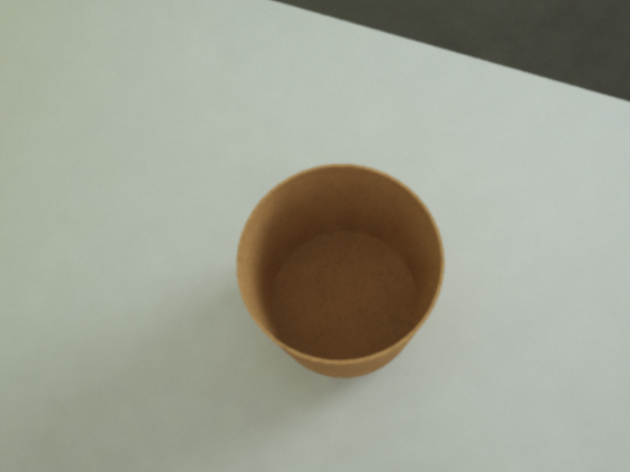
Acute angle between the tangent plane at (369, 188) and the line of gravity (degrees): 0 deg
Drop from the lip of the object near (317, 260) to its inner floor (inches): 5 in
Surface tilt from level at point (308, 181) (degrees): 90 deg
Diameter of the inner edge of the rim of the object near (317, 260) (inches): 5 in
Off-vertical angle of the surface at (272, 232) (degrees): 0 deg
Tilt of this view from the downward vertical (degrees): 19 deg
